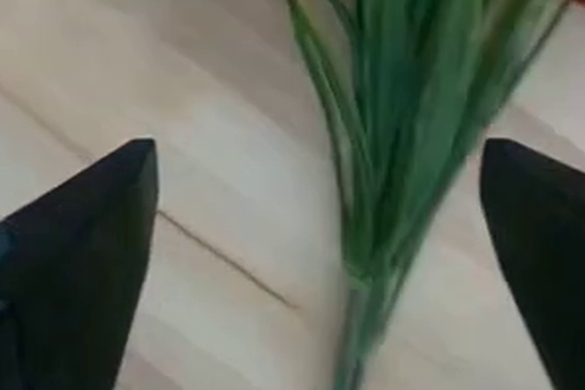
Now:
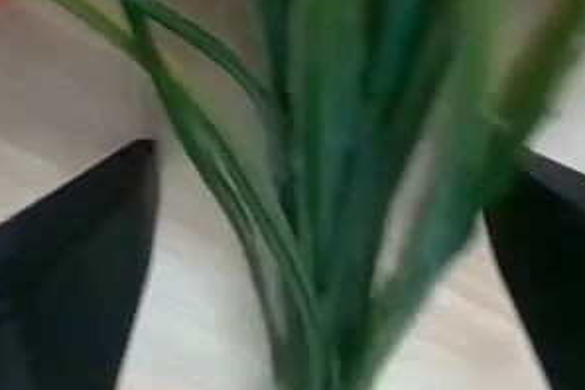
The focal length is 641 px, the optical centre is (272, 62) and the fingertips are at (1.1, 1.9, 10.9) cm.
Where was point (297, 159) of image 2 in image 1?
[366, 69]
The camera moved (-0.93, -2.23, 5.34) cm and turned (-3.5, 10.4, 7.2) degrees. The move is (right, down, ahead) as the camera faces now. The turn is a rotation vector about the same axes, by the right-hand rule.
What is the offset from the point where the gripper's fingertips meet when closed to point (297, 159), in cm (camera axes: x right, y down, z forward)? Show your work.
Match in image 1: (366, 69)
Lens distortion: small
Corrected for the turn = (366, 69) rotated by (3.5, -10.4, -7.2) degrees = (247, 25)
Parallax in y = 25 - 159 = -134 px
Pixels from centre = 25 - 62 = -37 px
Depth = (focal length * move down - pixels from centre * move ahead) / parallax = (641 * (-2.23) - (-37) * 5.34) / (-134) = (-1429.43 - (-197.58)) / (-134) = -1231.85 / (-134) = 9.2 cm
Right of the camera = (x - centre x) * depth / focal length = (297 - 272) * 9.2 / 641 = 0.4 cm
Down from the camera = (y - centre y) * depth / focal length = (159 - 62) * 9.2 / 641 = 1.4 cm
Offset = (right, down, depth) - fingertips = (0.4, 1.4, 9.2) - (1.1, 1.9, 10.9) = (-0.7, -0.5, -1.7) cm
Between the fingers? maybe
